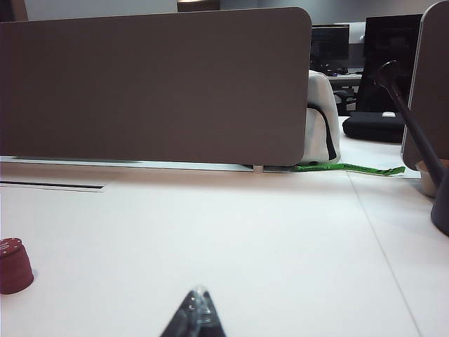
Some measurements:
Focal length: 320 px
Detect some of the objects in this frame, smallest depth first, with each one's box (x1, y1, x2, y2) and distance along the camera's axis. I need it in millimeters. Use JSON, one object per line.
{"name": "dark red container", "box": [0, 238, 34, 294], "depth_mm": 377}
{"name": "beige cup", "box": [416, 159, 449, 198], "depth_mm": 594}
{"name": "brown desk divider panel", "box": [402, 1, 449, 170], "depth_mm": 624}
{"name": "brown desk divider panel", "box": [0, 8, 311, 166], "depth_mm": 679}
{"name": "white bag", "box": [300, 70, 340, 165], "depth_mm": 745}
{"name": "green lanyard", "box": [293, 164, 406, 176], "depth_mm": 748}
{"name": "black case", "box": [342, 112, 404, 143], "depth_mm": 971}
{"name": "black computer monitor", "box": [364, 14, 422, 59], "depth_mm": 2855}
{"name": "black office chair", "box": [333, 88, 357, 116], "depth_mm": 3434}
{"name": "black computer monitor", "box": [311, 25, 349, 60], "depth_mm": 3673}

